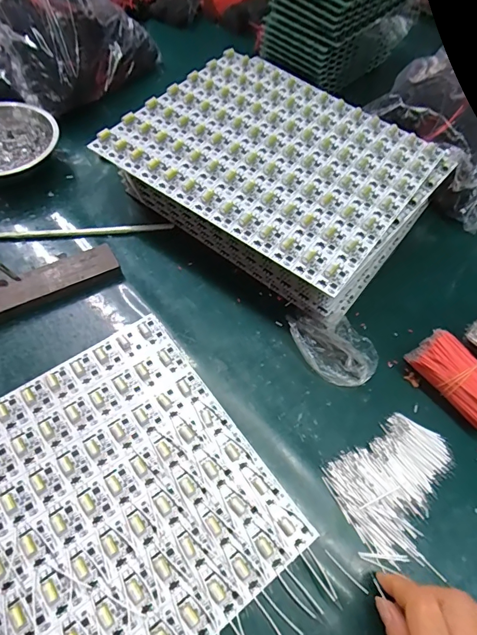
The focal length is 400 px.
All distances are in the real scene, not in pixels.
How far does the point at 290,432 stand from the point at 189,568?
13.0cm

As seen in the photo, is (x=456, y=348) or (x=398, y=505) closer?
(x=398, y=505)

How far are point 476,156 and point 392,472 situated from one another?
1.163ft

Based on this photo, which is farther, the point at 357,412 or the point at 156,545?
the point at 357,412

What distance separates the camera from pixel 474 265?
1.508 ft

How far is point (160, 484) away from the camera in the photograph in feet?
1.06

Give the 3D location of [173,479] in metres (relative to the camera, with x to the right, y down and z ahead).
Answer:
(-0.052, 0.131, 0.326)

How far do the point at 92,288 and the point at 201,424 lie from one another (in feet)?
0.59

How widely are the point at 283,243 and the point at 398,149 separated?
7.20 inches

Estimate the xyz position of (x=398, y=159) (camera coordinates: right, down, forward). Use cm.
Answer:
(16.5, -16.3, 41.7)

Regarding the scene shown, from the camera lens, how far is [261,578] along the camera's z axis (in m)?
0.30

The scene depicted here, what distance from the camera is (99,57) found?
1.672 ft

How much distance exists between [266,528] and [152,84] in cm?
59.3

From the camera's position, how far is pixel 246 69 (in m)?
0.47

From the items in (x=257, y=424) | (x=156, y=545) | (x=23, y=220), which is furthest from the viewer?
(x=23, y=220)

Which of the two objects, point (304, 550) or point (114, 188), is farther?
point (114, 188)

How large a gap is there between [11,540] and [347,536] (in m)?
0.25

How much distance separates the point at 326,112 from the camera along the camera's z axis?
44.7 cm

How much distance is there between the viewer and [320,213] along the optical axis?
1.237 ft

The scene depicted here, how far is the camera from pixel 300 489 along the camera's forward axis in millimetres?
331

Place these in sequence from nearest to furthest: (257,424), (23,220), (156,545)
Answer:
(156,545) → (257,424) → (23,220)

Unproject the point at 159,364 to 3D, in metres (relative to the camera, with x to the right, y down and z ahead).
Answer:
(-0.073, 0.044, 0.375)

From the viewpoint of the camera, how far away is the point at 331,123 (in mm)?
439
